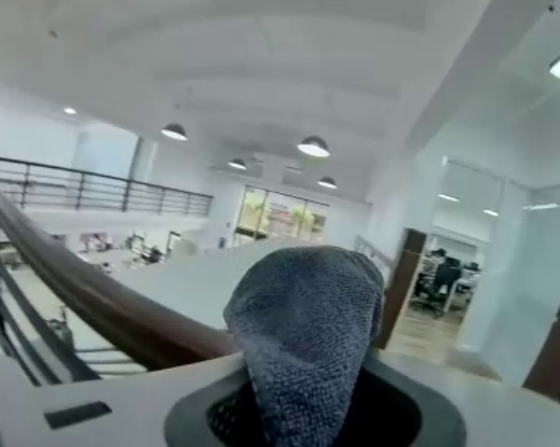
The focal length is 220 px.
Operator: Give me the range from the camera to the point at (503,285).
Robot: The point at (503,285) sits about 179.2 centimetres away.
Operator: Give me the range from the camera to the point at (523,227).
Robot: The point at (523,227) sits about 170.5 centimetres away.
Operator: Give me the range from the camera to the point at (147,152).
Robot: The point at (147,152) sits about 593.1 centimetres away.
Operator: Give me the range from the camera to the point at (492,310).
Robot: The point at (492,310) sits about 181.6 centimetres away.
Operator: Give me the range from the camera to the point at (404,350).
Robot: The point at (404,350) sits about 185.6 centimetres away.
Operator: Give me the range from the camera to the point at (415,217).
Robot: The point at (415,217) sits about 221.5 centimetres away.
